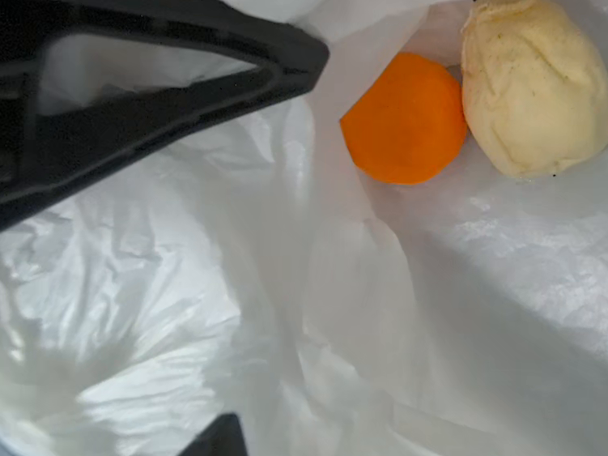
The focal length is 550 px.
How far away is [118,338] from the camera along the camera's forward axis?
162mm

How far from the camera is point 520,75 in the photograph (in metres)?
0.21

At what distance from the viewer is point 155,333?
0.528 ft

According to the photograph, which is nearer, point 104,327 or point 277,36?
point 277,36

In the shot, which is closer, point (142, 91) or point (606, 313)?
point (142, 91)

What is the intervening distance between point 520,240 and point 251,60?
7.24 inches

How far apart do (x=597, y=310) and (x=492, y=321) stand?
5.2 centimetres

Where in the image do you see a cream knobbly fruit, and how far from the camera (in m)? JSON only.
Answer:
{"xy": [535, 85], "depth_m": 0.204}

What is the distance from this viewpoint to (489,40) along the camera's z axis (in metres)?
0.21

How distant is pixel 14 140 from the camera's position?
0.12 m

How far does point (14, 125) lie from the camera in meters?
0.12

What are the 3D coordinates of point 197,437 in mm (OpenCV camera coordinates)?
(-14, 29, 100)

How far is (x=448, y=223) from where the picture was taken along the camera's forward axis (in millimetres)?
279

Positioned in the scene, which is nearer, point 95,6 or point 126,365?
point 95,6

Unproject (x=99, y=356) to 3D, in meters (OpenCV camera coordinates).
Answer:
(-0.046, 0.028, 0.163)

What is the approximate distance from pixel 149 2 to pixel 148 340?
0.09 m

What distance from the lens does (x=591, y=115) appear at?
8.04 inches

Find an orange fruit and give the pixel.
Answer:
(403,117)

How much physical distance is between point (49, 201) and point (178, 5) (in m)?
0.05
